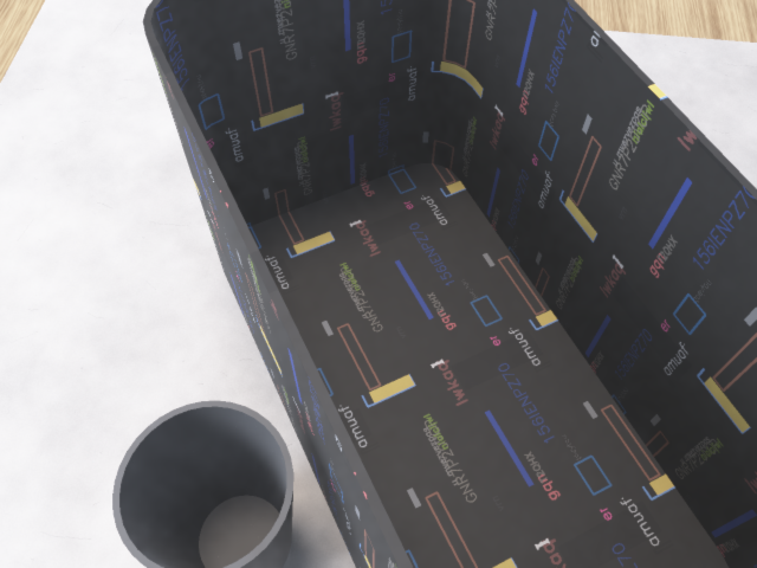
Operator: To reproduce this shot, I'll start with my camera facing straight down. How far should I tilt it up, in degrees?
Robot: 31°.
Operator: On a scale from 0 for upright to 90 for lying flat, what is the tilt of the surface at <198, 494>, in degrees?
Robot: 6°.
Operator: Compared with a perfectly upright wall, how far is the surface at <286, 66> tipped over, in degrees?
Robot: 0°.
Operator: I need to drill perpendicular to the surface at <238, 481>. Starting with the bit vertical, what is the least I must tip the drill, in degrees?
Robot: 84°.
